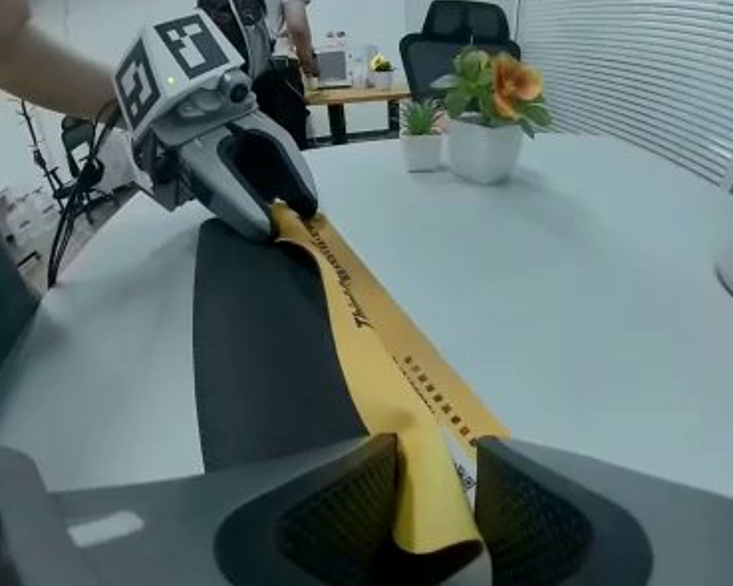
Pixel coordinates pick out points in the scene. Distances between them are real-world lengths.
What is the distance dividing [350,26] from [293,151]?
129.55 inches

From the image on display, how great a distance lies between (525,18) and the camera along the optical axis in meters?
0.870

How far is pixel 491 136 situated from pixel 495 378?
0.823 ft

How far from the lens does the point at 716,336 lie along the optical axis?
10.9 cm

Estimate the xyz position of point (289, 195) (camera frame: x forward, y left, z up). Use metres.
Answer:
(0.276, 0.073, 0.088)

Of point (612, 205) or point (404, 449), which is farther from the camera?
point (612, 205)

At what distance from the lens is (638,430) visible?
0.300 ft

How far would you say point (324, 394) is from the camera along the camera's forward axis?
0.149 m

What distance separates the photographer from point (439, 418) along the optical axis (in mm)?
123

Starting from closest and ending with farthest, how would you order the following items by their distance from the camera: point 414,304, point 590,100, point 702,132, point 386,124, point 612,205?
point 414,304, point 612,205, point 702,132, point 590,100, point 386,124

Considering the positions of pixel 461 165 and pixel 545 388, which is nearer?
pixel 545 388

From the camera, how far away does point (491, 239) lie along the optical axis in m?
0.225

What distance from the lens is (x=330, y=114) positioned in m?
1.534

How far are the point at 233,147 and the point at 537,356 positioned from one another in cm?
28.8

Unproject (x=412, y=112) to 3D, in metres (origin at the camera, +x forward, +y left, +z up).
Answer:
(0.335, -0.047, 0.222)

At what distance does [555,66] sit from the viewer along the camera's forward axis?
808mm

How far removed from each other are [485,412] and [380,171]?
0.329 metres

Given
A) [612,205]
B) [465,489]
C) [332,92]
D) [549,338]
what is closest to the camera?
[465,489]

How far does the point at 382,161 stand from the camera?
0.404m

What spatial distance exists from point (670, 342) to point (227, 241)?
0.340 meters

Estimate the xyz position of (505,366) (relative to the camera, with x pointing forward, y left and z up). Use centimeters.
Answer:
(13.5, -6.8, -3.7)

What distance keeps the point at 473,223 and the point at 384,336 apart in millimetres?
146

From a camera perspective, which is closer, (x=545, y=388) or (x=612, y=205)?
(x=545, y=388)
